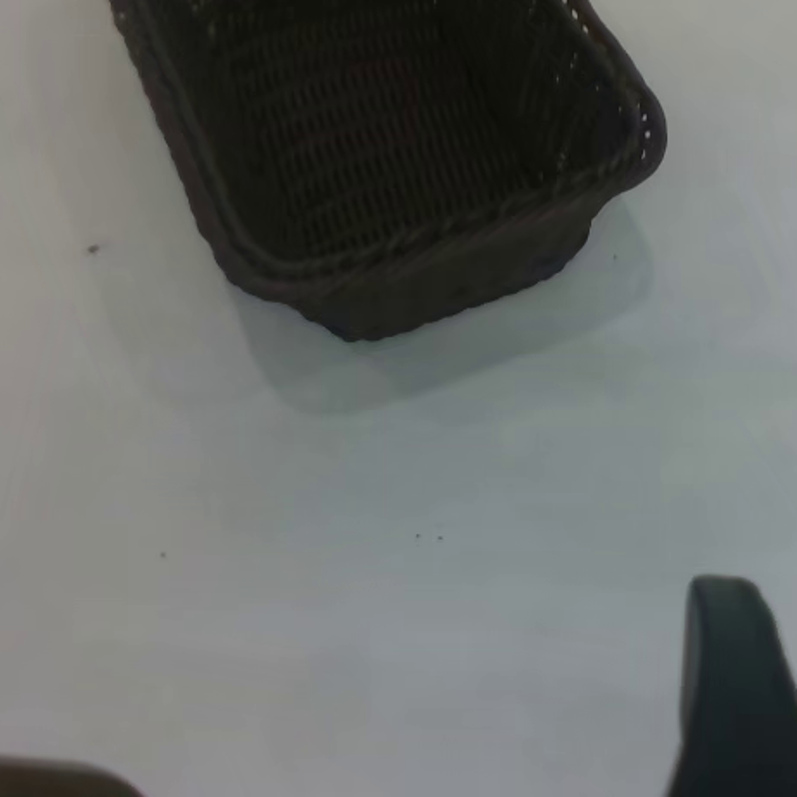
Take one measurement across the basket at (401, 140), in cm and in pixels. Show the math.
True size ≈ 20.1 cm
Edges: (172, 153), (663, 153)
Apparent size = 663 − 172 = 491 px
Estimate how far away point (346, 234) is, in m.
0.525
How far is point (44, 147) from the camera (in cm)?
55.9
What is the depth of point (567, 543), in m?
0.455
